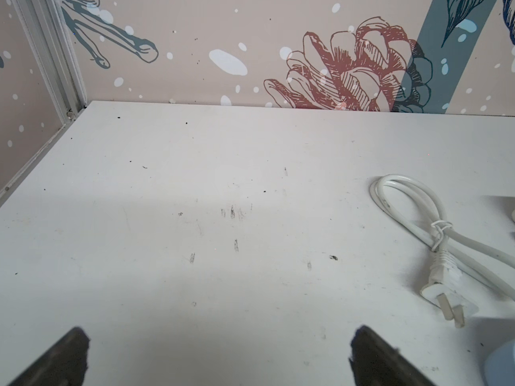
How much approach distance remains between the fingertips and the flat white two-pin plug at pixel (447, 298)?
7.3 cm.

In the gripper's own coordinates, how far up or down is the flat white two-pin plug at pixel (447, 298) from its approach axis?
6.5 cm down.

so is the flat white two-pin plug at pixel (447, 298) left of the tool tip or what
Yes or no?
No.

